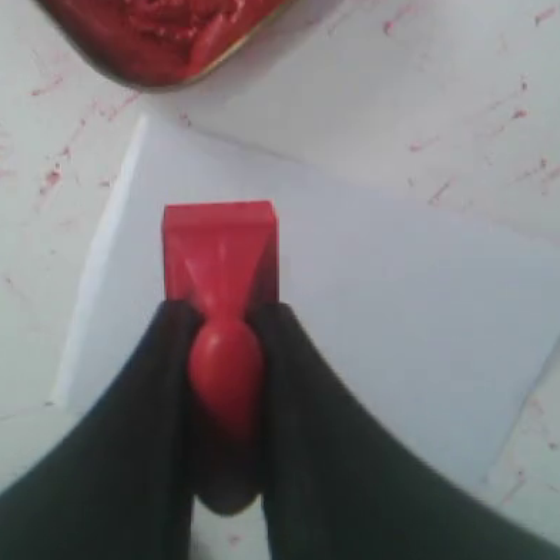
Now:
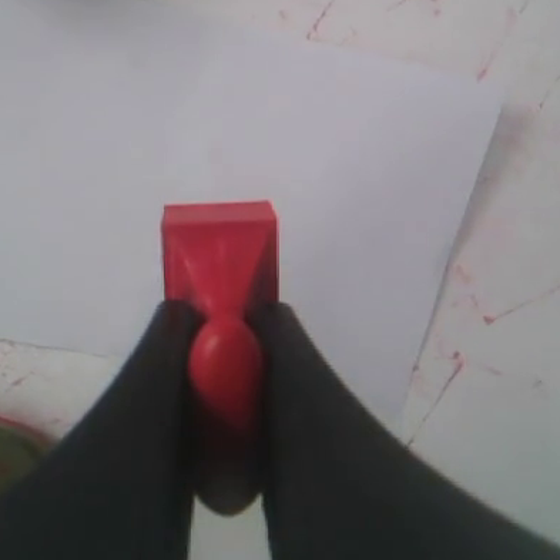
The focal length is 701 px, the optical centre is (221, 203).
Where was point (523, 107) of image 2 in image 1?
out of view
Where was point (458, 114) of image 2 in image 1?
[551, 277]
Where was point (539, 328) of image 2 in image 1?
out of view
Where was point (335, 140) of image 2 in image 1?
[443, 288]
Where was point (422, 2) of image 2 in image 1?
[533, 183]
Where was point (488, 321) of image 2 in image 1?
[552, 447]
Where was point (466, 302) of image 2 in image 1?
[537, 431]
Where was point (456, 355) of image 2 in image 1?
[521, 472]
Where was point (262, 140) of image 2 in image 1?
[380, 283]
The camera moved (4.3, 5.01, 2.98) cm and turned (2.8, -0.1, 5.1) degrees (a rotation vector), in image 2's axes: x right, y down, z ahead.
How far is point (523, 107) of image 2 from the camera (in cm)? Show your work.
Match in image 1: out of view, so can't triangulate
Depth by eye ≈ 19.7 cm
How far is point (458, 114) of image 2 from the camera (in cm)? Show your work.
Match in image 1: (551, 277)
Lens distortion: small
Without the rotation = (551, 277) rotated by (-2.8, 0.1, -5.1) degrees = (561, 282)
Shift in y = 282 − 114 = 168 px
Pixels from centre = 282 − 203 = 79 px
Depth = (focal length × move down − pixels from centre × move ahead) / shift = (701 × 5.01 − 79 × 2.98) / 168 = (3512.01 − 235.42) / 168 = 3276.59 / 168 = 19.5 cm
